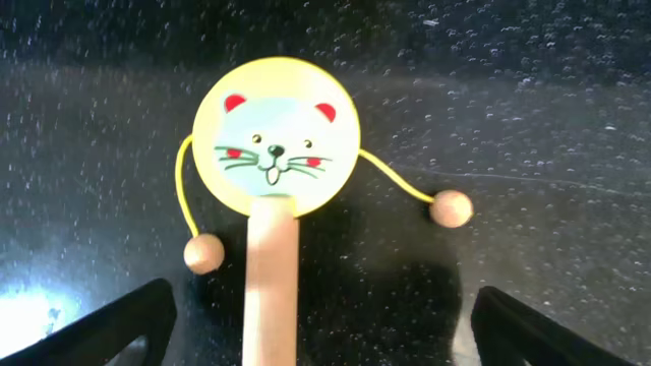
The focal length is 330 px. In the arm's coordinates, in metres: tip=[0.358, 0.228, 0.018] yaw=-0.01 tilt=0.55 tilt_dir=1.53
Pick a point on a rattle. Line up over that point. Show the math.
Rattle: at (275, 137)
Spot straight below the gripper: (324, 282)
Gap right in the picture ≈ -0.014 m
Gap up in the picture ≈ 0.044 m
Picture right, in the arm's axes = (cos(yaw), sin(yaw)) = (cos(-0.01), sin(-0.01)) = (1.000, -0.010)
Picture up, in the arm's axes = (-sin(yaw), cos(yaw)) = (0.010, 1.000)
Move = gap right × picture right + gap up × picture up = -0.014 × (1.000, -0.010) + 0.044 × (0.010, 1.000) = (-0.014, 0.044) m
Target = tip + move = (0.358, 0.228) + (-0.014, 0.044) = (0.344, 0.272) m
Distance to move = √((-0.014)² + 0.044²) = 0.046 m
Lined up before the move (within 0.02 m)? 0.046 ≥ 0.02, so no
